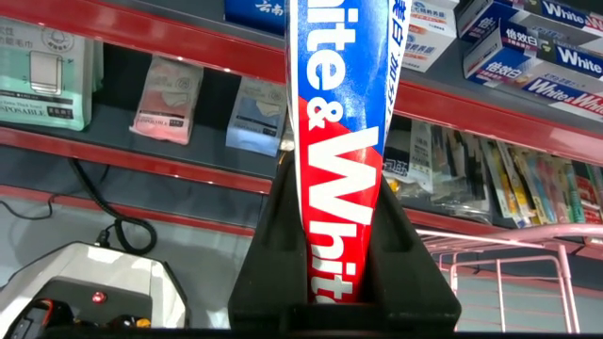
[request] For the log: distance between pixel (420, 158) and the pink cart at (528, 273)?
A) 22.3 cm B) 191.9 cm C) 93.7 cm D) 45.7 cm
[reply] C)
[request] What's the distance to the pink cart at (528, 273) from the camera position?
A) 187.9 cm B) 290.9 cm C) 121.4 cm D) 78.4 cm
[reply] C)
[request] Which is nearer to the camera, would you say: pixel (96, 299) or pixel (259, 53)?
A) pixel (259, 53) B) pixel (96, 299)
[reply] A)
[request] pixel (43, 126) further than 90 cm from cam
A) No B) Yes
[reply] A)
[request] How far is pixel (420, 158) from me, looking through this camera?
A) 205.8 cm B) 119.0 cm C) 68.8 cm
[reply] C)
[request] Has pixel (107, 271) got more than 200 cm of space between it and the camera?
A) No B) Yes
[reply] A)
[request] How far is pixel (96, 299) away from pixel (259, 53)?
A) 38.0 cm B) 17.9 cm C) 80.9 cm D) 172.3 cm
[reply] C)
